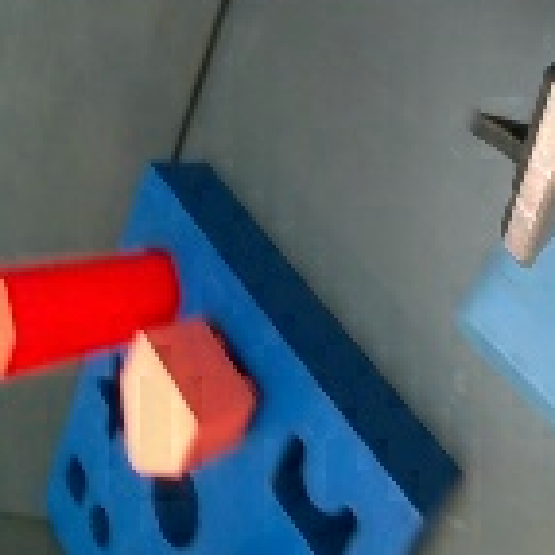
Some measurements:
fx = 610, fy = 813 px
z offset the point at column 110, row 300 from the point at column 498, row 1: 0.059 m
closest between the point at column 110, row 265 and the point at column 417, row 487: the point at column 417, row 487
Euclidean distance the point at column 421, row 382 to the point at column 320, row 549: 0.084 m
